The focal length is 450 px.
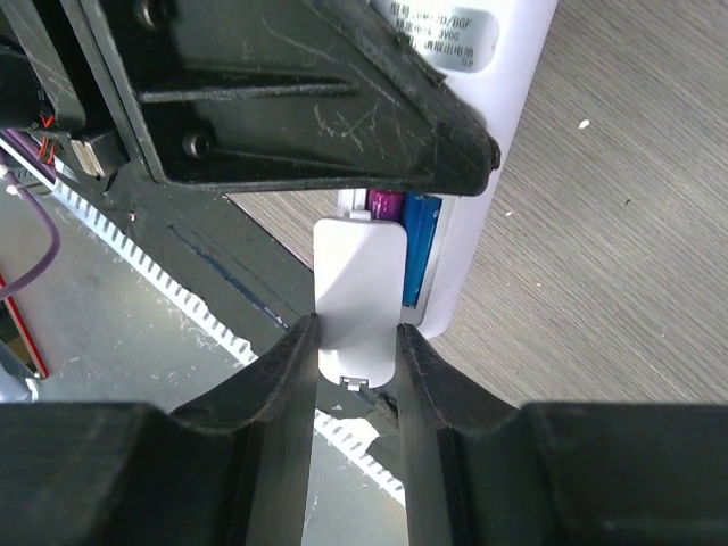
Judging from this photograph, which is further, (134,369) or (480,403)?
(134,369)

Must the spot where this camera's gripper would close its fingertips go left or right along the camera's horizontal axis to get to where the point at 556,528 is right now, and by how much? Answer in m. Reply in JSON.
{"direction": "right", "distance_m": 0.016}

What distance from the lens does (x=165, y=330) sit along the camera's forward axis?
0.419 meters

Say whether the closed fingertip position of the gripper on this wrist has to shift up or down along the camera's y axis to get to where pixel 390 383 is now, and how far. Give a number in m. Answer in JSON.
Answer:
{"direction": "down", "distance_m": 0.069}

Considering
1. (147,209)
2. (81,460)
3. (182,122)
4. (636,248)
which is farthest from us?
(147,209)

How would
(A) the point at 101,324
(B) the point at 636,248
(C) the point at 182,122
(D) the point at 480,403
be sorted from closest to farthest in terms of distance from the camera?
(D) the point at 480,403
(C) the point at 182,122
(B) the point at 636,248
(A) the point at 101,324

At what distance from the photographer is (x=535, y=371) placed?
0.301 meters

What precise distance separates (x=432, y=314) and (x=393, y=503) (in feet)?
1.066

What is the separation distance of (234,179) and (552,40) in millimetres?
194

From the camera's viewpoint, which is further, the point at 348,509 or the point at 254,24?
the point at 348,509

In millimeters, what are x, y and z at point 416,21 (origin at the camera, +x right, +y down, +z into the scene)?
(10, -51, 89)

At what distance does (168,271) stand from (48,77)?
307mm

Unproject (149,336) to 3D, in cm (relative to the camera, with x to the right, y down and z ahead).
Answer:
(-21.0, 6.2, 43.1)

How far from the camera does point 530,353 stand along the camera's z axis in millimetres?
297

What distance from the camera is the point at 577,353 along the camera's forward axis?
0.285 metres

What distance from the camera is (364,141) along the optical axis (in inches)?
3.97

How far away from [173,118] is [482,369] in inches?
10.54

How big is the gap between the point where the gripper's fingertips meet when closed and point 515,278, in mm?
163

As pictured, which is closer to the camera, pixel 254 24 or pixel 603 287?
pixel 254 24

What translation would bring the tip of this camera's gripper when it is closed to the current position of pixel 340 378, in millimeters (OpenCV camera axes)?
(-6, 18, 4)

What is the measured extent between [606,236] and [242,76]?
0.225 meters

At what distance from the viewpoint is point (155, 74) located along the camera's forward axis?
0.098 meters

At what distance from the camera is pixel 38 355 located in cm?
51.5

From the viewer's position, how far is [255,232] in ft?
1.109

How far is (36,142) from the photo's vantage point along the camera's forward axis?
0.389 m

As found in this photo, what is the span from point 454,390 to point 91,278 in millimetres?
447

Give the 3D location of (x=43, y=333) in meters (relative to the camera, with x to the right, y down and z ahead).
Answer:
(-0.364, 0.069, 0.498)
